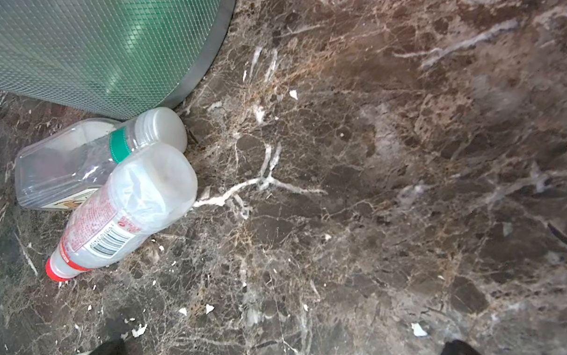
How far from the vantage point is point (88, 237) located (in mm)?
239

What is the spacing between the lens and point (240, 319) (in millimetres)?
227

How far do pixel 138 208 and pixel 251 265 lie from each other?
0.086 metres

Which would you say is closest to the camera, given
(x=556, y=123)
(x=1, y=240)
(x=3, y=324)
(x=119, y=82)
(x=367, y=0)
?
(x=556, y=123)

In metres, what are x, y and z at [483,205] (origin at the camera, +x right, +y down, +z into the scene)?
(0.102, 0.013, 0.162)

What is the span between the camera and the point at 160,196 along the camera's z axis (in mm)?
207

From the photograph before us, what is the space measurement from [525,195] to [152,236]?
272 mm

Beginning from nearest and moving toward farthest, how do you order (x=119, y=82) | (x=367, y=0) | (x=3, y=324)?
(x=367, y=0) < (x=119, y=82) < (x=3, y=324)

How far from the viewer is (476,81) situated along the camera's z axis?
0.170 metres

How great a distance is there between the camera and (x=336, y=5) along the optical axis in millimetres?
217

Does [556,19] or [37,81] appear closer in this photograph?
[556,19]

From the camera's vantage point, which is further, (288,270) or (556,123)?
(288,270)

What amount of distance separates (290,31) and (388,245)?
0.157 meters

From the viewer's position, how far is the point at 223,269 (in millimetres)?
240

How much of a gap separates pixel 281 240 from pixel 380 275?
68 mm

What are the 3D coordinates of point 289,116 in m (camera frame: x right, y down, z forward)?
(0.004, -0.040, 0.225)

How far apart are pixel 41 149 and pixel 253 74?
0.655 feet

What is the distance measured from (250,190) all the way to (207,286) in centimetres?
8.0

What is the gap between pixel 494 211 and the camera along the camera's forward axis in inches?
6.26

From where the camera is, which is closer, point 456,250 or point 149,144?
point 456,250

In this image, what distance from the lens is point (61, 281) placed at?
12.61 inches

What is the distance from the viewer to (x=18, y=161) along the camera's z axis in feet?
0.942

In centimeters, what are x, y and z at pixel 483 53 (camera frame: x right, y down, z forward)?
(10.7, -6.2, 17.0)
